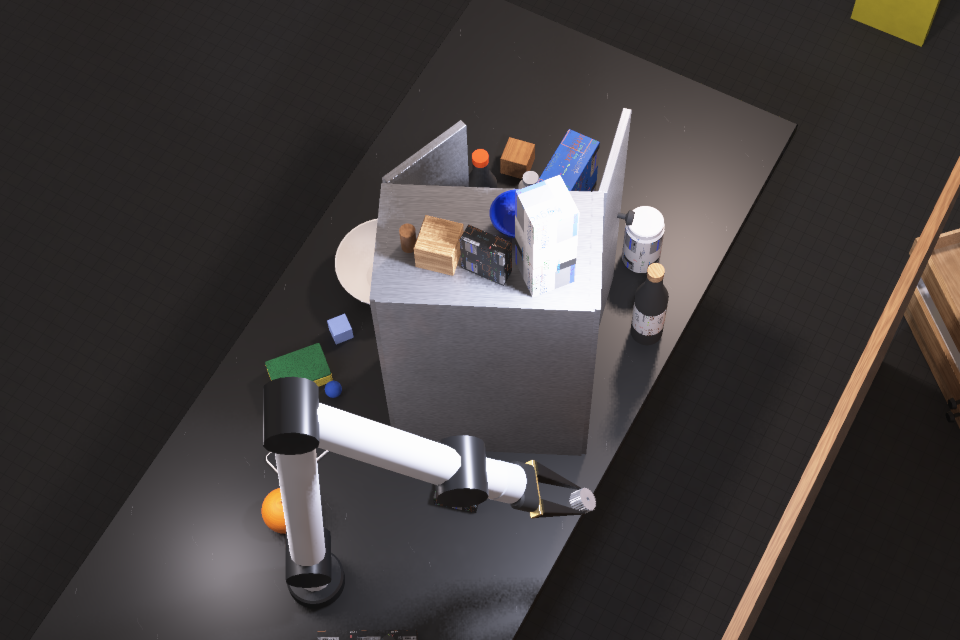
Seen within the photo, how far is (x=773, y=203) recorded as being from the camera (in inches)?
158.83

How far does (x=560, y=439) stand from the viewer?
111.87 inches

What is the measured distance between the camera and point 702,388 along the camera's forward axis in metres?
3.80

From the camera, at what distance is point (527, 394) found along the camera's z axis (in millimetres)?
2683

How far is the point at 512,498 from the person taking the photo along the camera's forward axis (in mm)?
2404

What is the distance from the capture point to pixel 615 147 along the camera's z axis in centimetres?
254.3

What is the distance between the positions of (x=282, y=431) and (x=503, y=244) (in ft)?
1.49

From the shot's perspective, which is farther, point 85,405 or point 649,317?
point 85,405

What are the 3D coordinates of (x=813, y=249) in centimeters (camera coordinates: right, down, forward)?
(82.1, -17.4, 397.1)

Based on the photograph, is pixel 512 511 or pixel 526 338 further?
pixel 512 511

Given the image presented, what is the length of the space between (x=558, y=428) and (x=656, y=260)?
0.43 metres

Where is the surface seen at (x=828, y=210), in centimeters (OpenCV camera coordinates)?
(86.9, -27.3, 402.2)

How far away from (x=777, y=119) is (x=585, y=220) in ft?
2.95

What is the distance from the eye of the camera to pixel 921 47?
4.25m

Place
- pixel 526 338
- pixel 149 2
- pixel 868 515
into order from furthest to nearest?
pixel 149 2, pixel 868 515, pixel 526 338

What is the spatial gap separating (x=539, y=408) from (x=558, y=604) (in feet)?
3.17

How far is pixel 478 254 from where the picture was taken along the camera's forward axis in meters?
2.38
